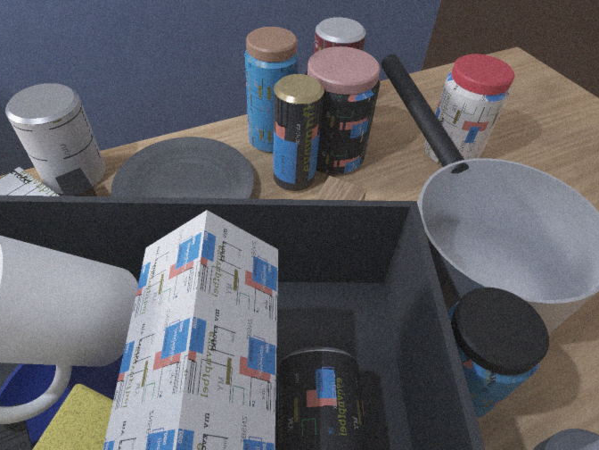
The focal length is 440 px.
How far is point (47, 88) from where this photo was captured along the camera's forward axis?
47.4 centimetres

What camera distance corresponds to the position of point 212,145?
1.870 ft

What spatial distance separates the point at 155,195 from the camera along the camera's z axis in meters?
0.523

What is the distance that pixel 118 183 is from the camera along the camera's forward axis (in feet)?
1.692

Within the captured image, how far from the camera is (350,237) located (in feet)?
1.309

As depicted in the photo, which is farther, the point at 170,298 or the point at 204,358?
the point at 170,298

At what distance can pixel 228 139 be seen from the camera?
0.603 m

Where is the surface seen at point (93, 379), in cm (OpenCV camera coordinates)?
(-17.8, 13.3, 37.1)

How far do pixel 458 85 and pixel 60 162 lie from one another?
0.461 m

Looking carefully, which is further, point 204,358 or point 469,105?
point 469,105

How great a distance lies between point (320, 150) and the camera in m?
0.536

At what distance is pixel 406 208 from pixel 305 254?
106mm

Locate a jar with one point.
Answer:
[262, 74]

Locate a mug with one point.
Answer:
(27,316)

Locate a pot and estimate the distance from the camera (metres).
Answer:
(506, 223), 0.503 metres

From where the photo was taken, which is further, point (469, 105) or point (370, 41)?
point (370, 41)

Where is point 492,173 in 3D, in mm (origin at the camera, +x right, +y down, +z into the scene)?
(203, -54, 465)

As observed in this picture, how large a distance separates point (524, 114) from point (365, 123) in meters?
0.314

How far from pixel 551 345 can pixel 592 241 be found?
0.105m

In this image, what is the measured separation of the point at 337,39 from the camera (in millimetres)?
553

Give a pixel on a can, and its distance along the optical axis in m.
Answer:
(55, 133), 0.454 m
